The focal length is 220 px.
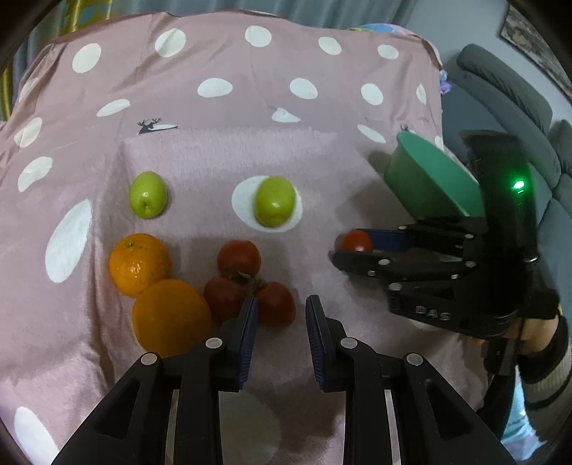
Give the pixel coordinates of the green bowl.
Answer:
(429,179)

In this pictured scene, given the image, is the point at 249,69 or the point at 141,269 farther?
the point at 249,69

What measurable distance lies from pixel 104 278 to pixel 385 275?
0.182 meters

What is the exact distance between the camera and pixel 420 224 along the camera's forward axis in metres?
0.170

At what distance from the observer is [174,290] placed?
0.103 meters

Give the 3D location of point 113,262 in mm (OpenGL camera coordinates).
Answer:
(-103, -11, -104)

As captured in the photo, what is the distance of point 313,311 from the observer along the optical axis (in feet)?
0.336

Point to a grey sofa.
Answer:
(518,93)

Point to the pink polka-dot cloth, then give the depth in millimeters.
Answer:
[215, 150], 209 millimeters

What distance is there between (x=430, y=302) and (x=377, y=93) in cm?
59.0

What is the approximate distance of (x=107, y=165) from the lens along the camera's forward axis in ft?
0.484

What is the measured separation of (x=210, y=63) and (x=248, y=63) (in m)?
0.084

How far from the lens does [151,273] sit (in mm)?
113

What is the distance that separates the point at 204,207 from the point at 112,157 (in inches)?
4.45

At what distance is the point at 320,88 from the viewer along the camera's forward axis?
16.62 inches

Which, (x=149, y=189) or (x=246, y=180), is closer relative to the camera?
(x=149, y=189)

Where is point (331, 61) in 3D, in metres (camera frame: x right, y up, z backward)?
(0.122, 0.470, -0.412)

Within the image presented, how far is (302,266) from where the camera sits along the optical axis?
17.3 centimetres

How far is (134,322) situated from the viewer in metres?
0.089
